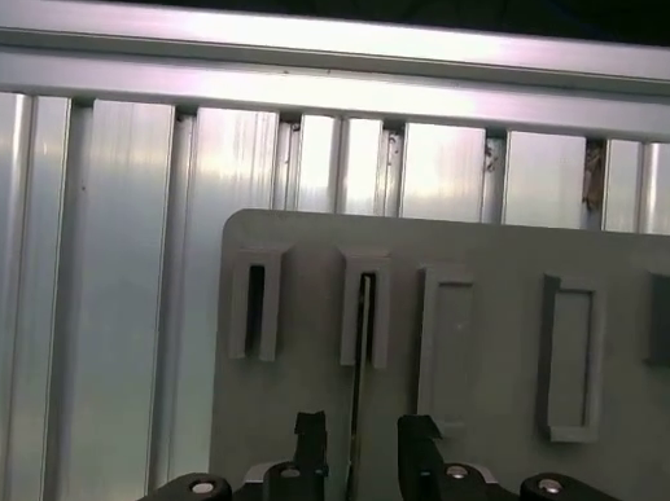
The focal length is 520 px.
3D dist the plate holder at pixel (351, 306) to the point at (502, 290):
6 cm
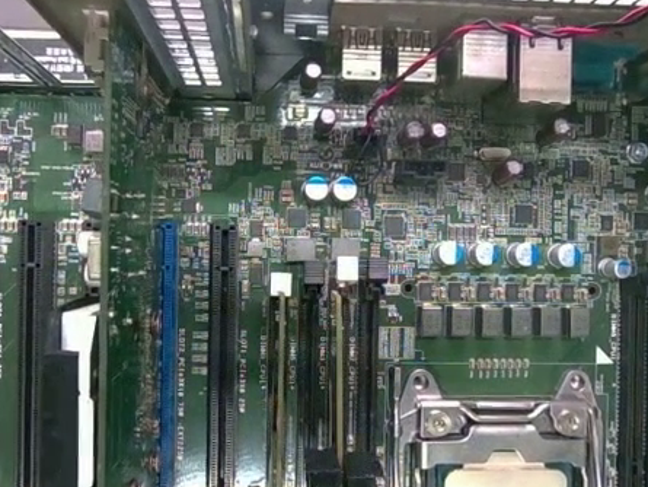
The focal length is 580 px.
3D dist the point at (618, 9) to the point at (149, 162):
14 cm
